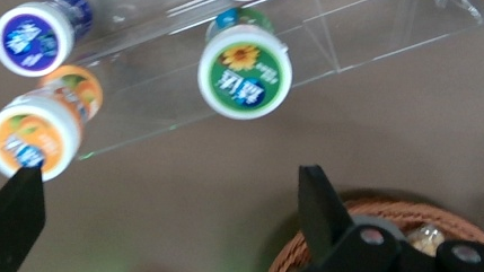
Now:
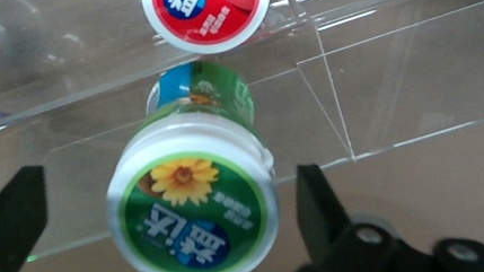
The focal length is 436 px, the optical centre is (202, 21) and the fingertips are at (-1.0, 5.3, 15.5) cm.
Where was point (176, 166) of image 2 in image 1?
[237, 49]
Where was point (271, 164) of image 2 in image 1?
[285, 49]
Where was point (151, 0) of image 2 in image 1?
out of view
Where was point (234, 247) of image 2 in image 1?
[267, 93]
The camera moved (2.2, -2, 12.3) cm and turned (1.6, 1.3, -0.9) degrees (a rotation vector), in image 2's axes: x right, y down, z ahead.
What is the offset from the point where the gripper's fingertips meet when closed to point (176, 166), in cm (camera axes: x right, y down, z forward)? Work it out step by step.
In image 1: (237, 49)
Lens distortion: small
With the camera's turn undone = (237, 49) rotated by (-1.6, -1.3, 0.9) degrees = (227, 62)
Parallax in y = 62 - 166 = -104 px
Pixels from centre = 62 - 21 = 41 px
Depth = (focal length · move down - pixels from centre · move ahead) / parallax = (436 · (-2) - 41 · 12.3) / (-104) = (-872 - 504.3) / (-104) = -1376.3 / (-104) = 13.2 cm
Right of the camera = (x - centre x) · depth / focal length = (176 - 202) · 13.2 / 436 = -0.8 cm
Down from the camera = (y - centre y) · depth / focal length = (166 - 21) · 13.2 / 436 = 4.4 cm
Offset = (right, down, depth) - fingertips = (-0.8, 4.4, 13.2) - (-1.0, 5.3, 15.5) = (0.2, -0.9, -2.3) cm
Between the fingers? maybe
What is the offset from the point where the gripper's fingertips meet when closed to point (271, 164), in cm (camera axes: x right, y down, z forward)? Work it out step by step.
In image 1: (285, 49)
Lens distortion: small
With the camera's turn undone = (285, 49) rotated by (-1.6, -1.3, 0.9) degrees = (274, 62)
Parallax in y = 62 - 164 = -102 px
Pixels from centre = 62 - 21 = 41 px
Depth = (focal length · move down - pixels from centre · move ahead) / parallax = (436 · (-2) - 41 · 12.3) / (-102) = (-872 - 504.3) / (-102) = -1376.3 / (-102) = 13.5 cm
Right of the camera = (x - centre x) · depth / focal length = (271 - 202) · 13.5 / 436 = 2.1 cm
Down from the camera = (y - centre y) · depth / focal length = (164 - 21) · 13.5 / 436 = 4.4 cm
Offset = (right, down, depth) - fingertips = (2.1, 4.4, 13.5) - (-1.0, 5.3, 15.5) = (3.1, -0.9, -2.0) cm
Between the fingers? maybe
